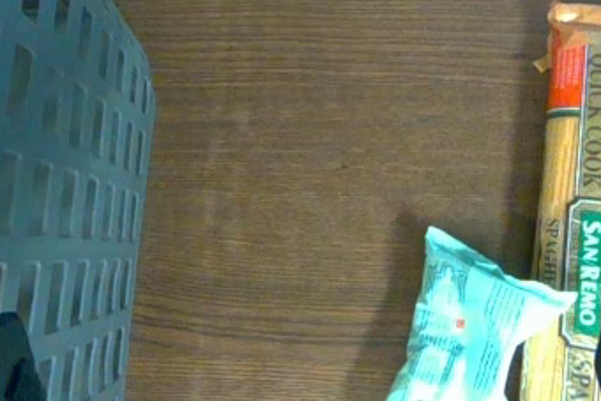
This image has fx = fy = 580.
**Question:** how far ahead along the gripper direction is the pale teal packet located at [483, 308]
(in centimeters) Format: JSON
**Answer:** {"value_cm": 16.6}

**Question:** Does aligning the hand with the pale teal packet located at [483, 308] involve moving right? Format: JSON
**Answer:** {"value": true}

